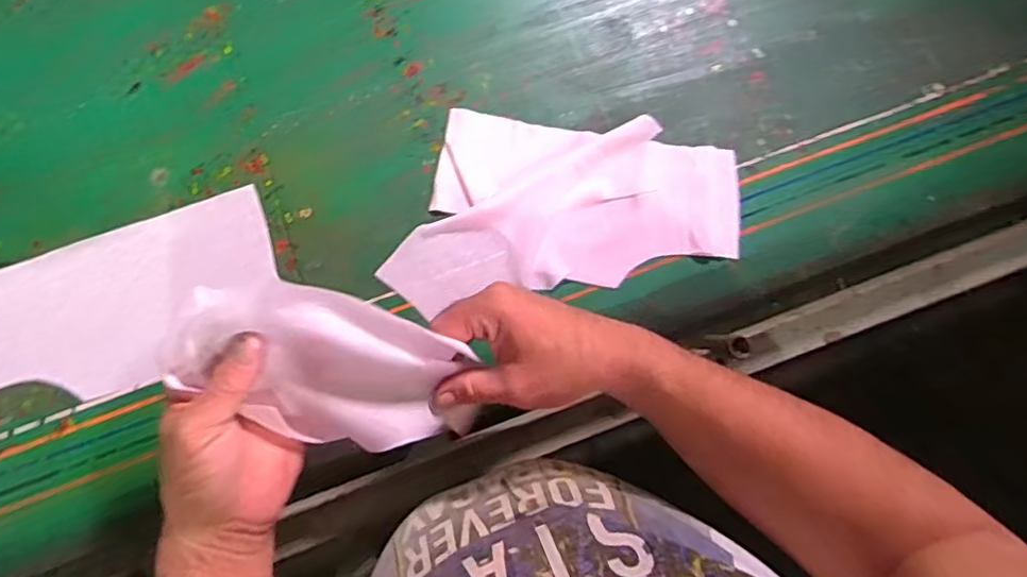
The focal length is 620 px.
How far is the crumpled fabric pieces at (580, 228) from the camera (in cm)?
60.4
